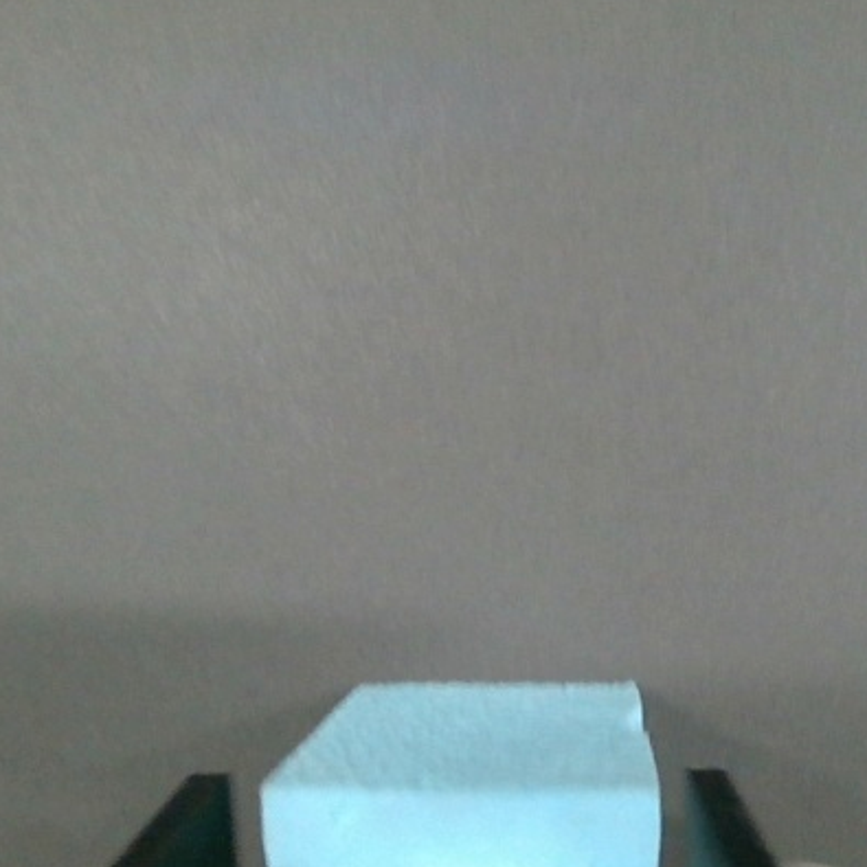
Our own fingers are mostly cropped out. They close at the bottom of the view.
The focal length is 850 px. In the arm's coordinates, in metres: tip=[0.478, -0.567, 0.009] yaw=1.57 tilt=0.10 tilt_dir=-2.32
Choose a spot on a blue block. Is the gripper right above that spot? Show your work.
Blue block: at (462, 832)
Going straight down, the gripper lands at: (462, 833)
Offset right in the image ≈ 0.005 m
Offset up in the image ≈ 0.014 m
Image right, in the arm's axes = (cos(yaw), sin(yaw)) = (cos(1.57), sin(1.57)) = (0.001, 1.000)
Image up, in the arm's axes = (-sin(yaw), cos(yaw)) = (-1.000, 0.001)
Move = offset right × image right + offset up × image up = 0.005 × (0.001, 1.000) + 0.014 × (-1.000, 0.001) = (-0.014, 0.005) m
Target = tip + move = (0.478, -0.567) + (-0.014, 0.005) = (0.464, -0.562) m
Length of the move = √((-0.014)² + 0.005²) = 0.015 m
Lined up (within 0.02 m)? 0.015 < 0.02, so yes
